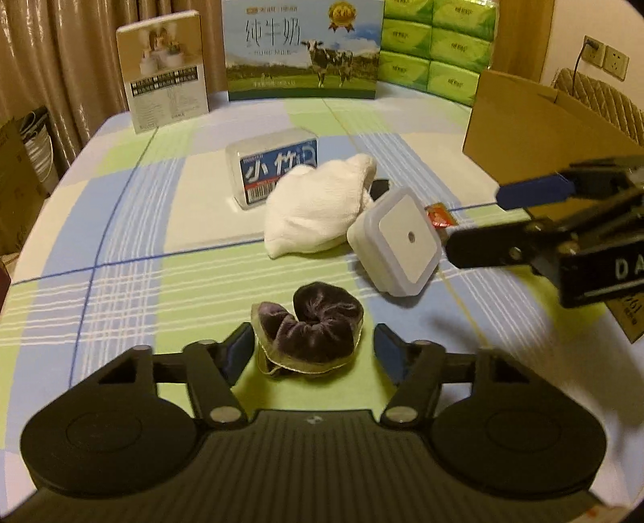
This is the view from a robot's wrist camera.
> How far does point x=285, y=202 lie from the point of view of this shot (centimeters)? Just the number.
23.7
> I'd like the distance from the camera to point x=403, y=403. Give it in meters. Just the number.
0.065
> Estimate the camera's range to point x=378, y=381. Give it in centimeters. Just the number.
16.6
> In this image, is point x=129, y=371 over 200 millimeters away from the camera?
No
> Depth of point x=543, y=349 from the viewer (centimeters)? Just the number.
17.3
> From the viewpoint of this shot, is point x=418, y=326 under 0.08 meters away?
No
